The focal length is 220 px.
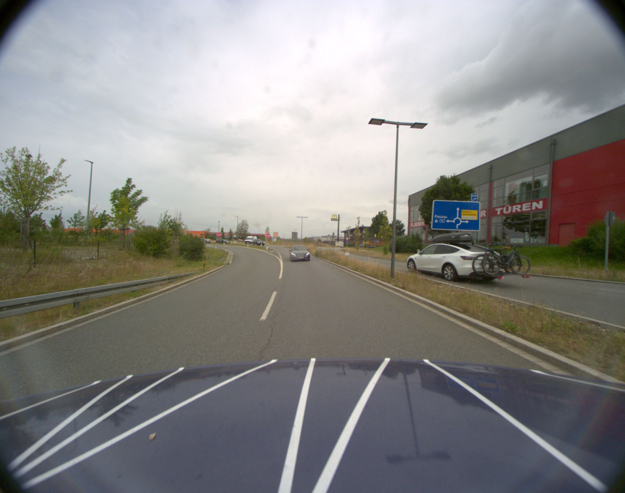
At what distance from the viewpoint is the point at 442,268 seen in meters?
9.52

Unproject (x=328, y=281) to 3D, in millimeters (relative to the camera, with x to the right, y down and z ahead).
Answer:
(677, 1472, 10021)

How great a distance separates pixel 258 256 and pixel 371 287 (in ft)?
71.4

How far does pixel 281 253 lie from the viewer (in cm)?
3214

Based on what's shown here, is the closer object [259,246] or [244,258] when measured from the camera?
[244,258]

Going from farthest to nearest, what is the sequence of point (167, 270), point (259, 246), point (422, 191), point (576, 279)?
point (259, 246), point (422, 191), point (167, 270), point (576, 279)

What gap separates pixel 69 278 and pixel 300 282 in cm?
963

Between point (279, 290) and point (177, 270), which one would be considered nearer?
point (279, 290)

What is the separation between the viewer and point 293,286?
889 cm

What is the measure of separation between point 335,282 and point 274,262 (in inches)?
474

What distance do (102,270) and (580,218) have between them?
114 feet

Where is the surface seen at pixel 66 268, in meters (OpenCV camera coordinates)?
(-10.53, 0.82, 9.34)

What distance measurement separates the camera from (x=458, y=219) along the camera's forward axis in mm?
17127

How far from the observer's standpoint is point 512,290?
7870 mm

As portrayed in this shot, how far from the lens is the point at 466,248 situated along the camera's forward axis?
8559 millimetres

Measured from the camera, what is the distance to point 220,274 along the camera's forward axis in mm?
13056

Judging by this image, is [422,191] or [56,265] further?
[422,191]

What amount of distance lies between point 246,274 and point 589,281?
15.8 metres

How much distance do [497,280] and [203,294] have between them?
389 inches

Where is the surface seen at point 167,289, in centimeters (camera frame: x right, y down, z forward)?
(-567, 158, 849)

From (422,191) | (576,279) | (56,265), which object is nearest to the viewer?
(576,279)

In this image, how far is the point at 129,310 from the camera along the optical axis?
6074 millimetres

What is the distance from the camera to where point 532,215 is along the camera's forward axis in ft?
75.2
